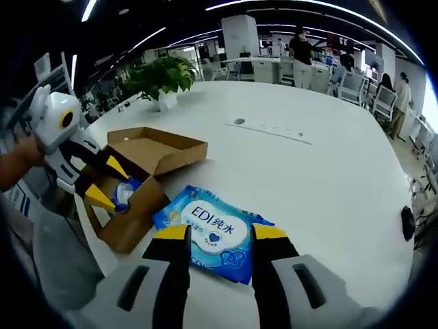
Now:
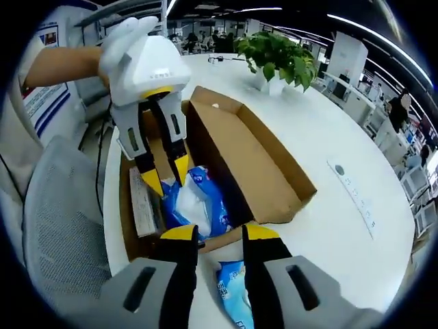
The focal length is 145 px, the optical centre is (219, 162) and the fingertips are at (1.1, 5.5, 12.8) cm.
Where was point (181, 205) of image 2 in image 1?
[122, 198]
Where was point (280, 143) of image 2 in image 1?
[177, 135]
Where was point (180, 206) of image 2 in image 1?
[121, 200]
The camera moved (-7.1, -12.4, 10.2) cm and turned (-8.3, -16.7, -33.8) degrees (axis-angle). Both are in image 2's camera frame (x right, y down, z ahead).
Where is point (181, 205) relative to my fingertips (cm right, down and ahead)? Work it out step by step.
In image 1: (122, 198)
Lens distortion: too large to triangulate
Estimated depth: about 18.9 cm
Right of the camera: about -5.3 cm
Down from the camera: about 6.0 cm
From the fingertips = (right, down, depth) - fingertips = (-5.3, 6.0, 18.9) - (1.1, 5.5, 12.8) = (-6.4, 0.5, 6.1) cm
Would the fingertips close on that exact spot? no
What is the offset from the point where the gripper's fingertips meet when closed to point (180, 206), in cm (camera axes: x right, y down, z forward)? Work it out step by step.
In image 1: (121, 200)
Lens distortion: too large to triangulate
Estimated depth: about 18.7 cm
Right of the camera: about -5.4 cm
Down from the camera: about 6.1 cm
From the fingertips = (right, down, depth) - fingertips = (-5.4, 6.1, 18.7) - (1.1, 5.5, 12.8) = (-6.5, 0.6, 5.9) cm
Would the fingertips close on that exact spot? no
